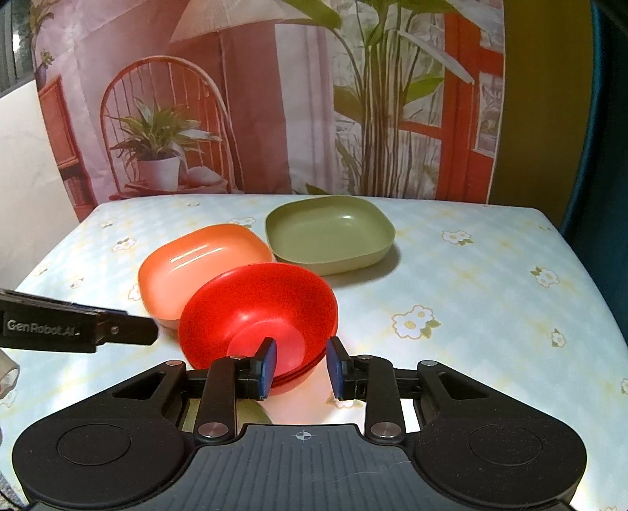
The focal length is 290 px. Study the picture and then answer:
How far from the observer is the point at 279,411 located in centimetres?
20.8

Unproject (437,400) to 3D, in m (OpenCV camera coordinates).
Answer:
(0.034, 0.032, 0.063)

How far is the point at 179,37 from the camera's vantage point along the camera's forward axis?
409 mm

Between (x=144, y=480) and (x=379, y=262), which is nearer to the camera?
(x=144, y=480)

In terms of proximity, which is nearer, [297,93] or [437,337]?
[437,337]

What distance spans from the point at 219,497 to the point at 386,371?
2.45 inches

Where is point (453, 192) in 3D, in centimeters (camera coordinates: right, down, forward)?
(28.6, -15.4, 48.4)

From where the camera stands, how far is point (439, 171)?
469 mm

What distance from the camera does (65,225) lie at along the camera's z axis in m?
0.929

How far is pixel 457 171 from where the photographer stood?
1.509ft

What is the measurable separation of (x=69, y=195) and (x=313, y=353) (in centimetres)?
108.0

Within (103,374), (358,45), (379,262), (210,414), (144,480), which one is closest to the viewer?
(144,480)

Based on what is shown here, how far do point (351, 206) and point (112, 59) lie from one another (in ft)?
2.210

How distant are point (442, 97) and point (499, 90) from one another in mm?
110

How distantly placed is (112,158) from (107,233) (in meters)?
0.340

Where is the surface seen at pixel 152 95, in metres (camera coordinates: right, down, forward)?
(-0.335, -0.403, 0.508)

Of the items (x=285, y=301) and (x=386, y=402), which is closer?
(x=386, y=402)

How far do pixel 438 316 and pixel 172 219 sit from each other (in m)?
0.442

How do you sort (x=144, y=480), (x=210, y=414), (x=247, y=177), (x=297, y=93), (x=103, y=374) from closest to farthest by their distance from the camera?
(x=144, y=480), (x=210, y=414), (x=103, y=374), (x=297, y=93), (x=247, y=177)

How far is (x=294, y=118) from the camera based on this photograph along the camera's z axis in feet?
1.631

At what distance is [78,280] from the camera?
36.7cm

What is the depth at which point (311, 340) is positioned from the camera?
0.212 m

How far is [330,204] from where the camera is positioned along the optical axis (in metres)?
0.414
